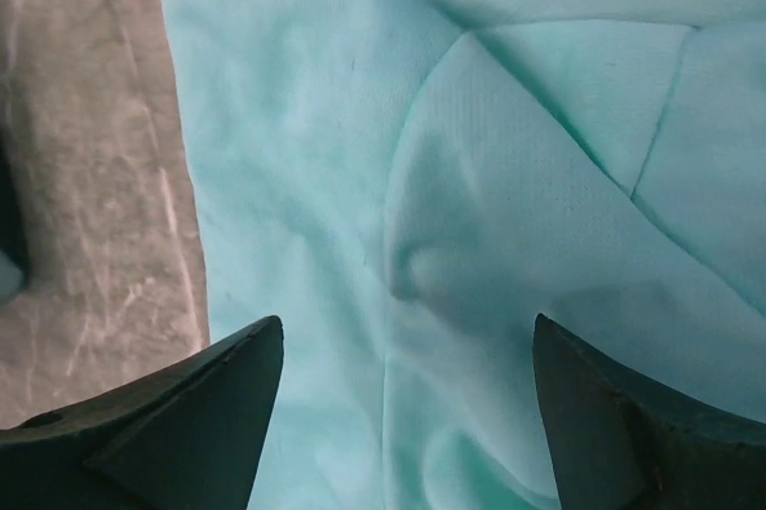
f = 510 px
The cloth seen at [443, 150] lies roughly 52 millimetres from the fingertips.
